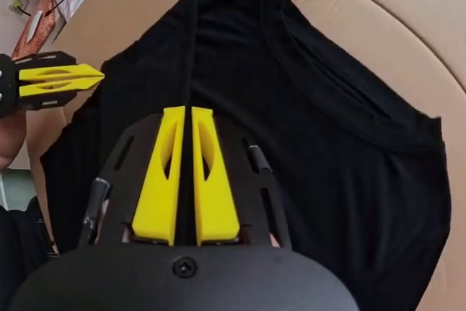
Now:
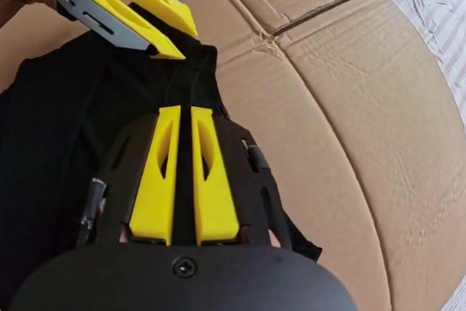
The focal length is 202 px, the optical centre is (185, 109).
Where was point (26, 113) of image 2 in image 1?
[122, 104]
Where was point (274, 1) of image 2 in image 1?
out of view
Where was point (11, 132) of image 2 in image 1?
[108, 129]
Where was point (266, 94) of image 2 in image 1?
[341, 9]
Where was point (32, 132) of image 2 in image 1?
[134, 118]
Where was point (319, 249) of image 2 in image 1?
[438, 118]
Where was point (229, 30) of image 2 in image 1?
out of view
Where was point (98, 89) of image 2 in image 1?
[196, 53]
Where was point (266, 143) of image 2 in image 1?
[359, 45]
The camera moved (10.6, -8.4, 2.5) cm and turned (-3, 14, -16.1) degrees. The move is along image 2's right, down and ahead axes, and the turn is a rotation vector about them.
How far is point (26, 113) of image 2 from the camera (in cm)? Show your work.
In image 1: (122, 104)
Lens distortion: too large to triangulate
Depth by eye ≈ 32.3 cm
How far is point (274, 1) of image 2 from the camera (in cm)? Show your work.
In image 1: out of view, so can't triangulate
Depth by eye ≈ 29.7 cm
